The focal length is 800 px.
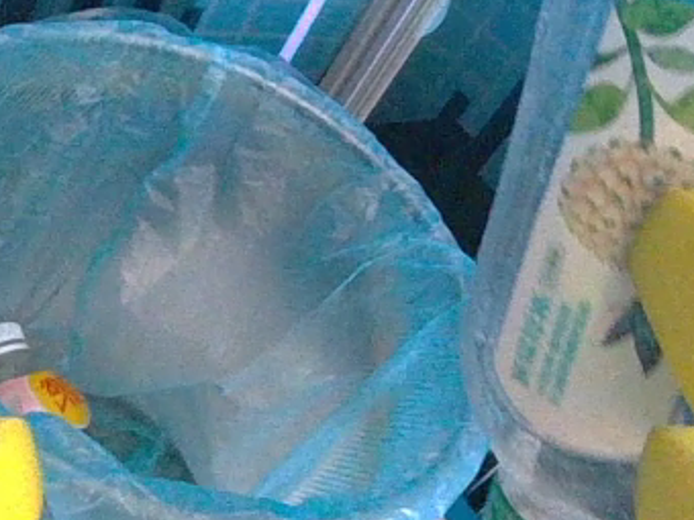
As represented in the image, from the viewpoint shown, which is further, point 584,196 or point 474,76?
point 474,76

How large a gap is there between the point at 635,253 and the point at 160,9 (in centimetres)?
43.2

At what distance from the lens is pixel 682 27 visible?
0.363ft

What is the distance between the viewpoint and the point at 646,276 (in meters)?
0.124

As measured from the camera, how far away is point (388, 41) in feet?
2.070

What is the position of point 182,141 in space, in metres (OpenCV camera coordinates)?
(-0.089, -0.064, 0.423)

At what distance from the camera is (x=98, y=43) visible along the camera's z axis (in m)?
0.372

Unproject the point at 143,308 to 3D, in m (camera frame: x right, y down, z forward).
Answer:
(-0.112, 0.026, 0.441)

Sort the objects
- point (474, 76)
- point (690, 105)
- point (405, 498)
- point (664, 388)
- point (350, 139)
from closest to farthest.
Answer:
point (690, 105), point (664, 388), point (405, 498), point (350, 139), point (474, 76)

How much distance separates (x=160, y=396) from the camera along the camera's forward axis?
46.8 centimetres

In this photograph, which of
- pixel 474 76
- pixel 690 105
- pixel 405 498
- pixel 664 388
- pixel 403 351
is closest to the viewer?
pixel 690 105

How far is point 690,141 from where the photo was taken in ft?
0.380

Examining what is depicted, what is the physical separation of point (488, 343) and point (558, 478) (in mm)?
26

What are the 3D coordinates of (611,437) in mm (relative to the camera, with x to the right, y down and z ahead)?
(45, 30, 139)

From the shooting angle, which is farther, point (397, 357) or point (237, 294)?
point (237, 294)

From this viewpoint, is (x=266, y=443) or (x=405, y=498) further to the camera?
(x=266, y=443)

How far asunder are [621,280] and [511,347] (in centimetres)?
2.4

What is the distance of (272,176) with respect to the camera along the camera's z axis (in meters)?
0.430

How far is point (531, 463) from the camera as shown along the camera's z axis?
0.147 metres

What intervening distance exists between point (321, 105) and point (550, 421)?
30.9 cm

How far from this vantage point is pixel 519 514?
0.499ft

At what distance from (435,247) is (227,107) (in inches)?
5.24

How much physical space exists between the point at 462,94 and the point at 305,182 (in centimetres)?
25.1
